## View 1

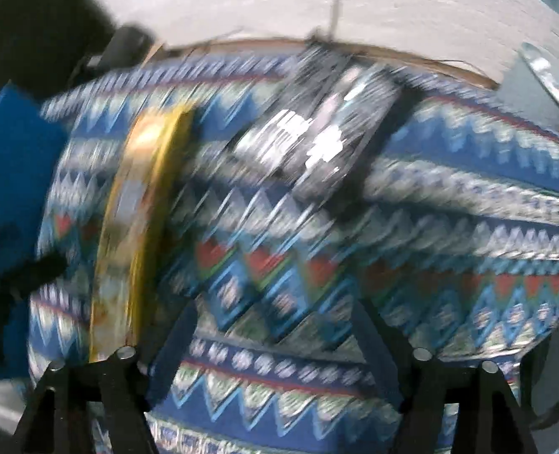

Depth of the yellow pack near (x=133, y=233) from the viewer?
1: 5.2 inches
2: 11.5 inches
1
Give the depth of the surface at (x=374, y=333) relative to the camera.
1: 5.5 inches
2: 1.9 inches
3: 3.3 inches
3
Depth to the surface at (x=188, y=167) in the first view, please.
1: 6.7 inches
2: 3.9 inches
1
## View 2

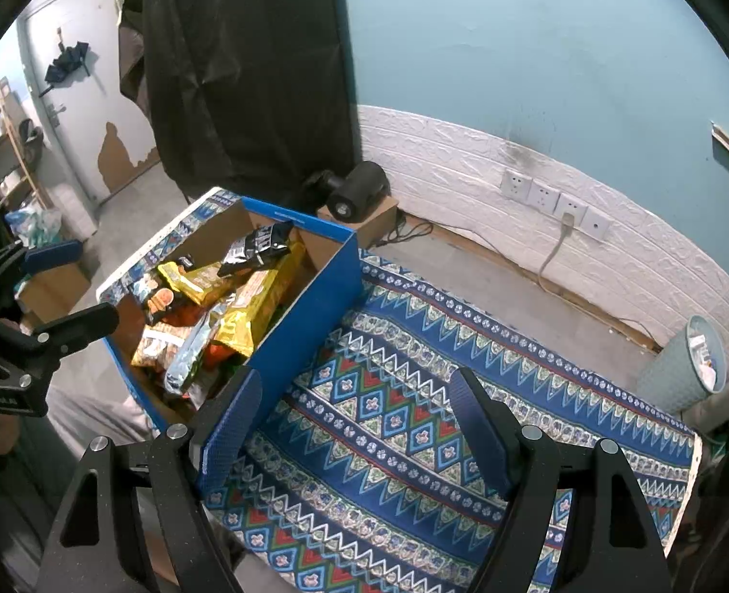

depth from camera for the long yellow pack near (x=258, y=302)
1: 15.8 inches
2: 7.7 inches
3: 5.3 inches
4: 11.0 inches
4
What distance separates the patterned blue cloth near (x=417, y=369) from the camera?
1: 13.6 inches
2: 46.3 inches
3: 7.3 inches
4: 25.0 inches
1
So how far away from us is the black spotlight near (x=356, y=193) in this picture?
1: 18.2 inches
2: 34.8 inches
2
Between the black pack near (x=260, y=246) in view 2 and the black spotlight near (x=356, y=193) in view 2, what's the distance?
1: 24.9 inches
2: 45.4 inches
1
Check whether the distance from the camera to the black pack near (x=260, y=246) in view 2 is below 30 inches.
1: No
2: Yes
2
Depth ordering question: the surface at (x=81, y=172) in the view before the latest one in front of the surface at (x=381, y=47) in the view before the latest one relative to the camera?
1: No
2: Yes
2
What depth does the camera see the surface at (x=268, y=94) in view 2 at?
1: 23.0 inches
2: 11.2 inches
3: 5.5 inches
1
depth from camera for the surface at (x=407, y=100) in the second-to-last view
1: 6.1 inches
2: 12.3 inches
1
